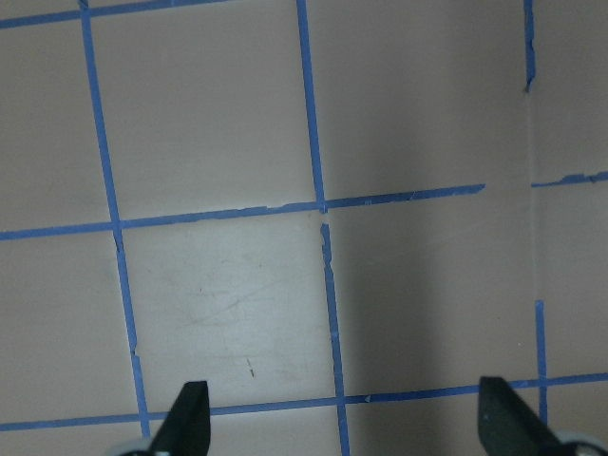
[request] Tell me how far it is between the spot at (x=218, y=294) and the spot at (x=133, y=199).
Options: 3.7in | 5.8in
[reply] 5.8in
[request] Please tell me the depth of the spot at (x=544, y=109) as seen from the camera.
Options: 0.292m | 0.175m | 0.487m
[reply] 0.487m
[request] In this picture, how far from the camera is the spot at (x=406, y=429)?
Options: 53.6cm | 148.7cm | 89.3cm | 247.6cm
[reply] 53.6cm
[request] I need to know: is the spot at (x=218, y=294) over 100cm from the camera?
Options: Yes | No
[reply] No
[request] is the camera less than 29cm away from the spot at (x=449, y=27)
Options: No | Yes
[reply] No
